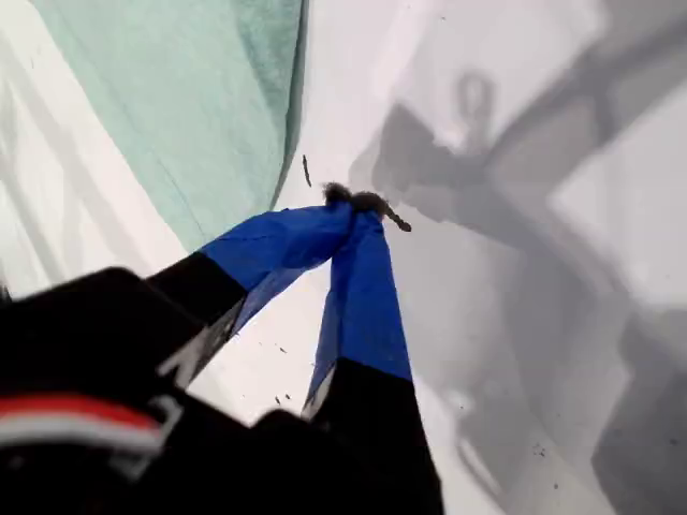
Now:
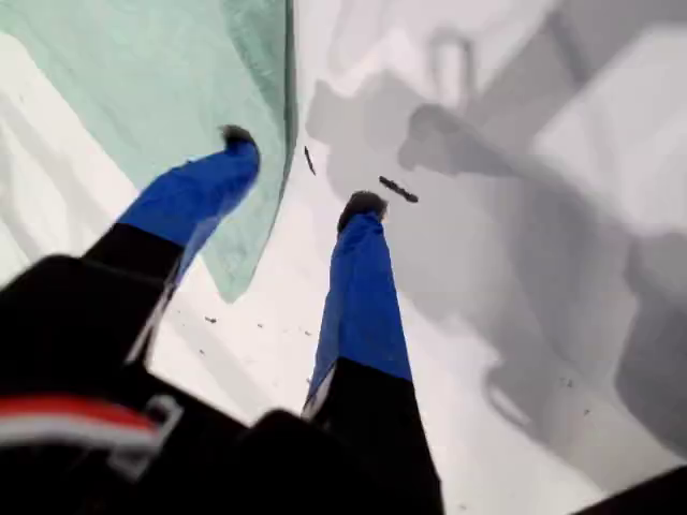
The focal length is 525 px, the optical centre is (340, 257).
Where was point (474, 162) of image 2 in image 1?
[475, 201]
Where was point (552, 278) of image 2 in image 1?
[540, 337]
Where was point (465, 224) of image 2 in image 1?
[456, 265]
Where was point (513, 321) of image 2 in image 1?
[494, 375]
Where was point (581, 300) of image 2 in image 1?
[568, 366]
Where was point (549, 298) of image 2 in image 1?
[534, 358]
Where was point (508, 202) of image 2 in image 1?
[504, 249]
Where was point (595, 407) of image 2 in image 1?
[568, 481]
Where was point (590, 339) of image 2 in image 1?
[573, 409]
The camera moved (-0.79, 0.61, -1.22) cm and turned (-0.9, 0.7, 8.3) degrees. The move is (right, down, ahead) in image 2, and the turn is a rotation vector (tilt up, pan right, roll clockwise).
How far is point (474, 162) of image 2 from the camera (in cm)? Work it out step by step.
In image 1: (475, 201)
Lens distortion: small
Without the rotation = (475, 201) rotated by (0.9, -0.7, -8.3) degrees = (458, 174)
Shift in x = 458 − 474 = -16 px
Pixels from centre = 458 − 340 = 118 px
Depth = (focal length × move right − pixels from centre × move ahead) ÷ shift = (525 × (-0.79) − 118 × (-1.22)) ÷ (-16) = (-414.75 − (-143.96)) ÷ (-16) = -270.79 ÷ (-16) = 16.9 cm
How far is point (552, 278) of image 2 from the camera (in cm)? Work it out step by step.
In image 1: (540, 337)
Lens distortion: small
Without the rotation = (540, 337) rotated by (0.9, -0.7, -8.3) degrees = (541, 299)
Shift in y = 299 − 278 = 21 px
Pixels from centre = 299 − 257 = 42 px
Depth = (focal length × move down − pixels from centre × move ahead) ÷ shift = (525 × 0.61 − 42 × (-1.22)) ÷ 21 = (320.25 − (-51.24)) ÷ 21 = 371.49 ÷ 21 = 17.7 cm
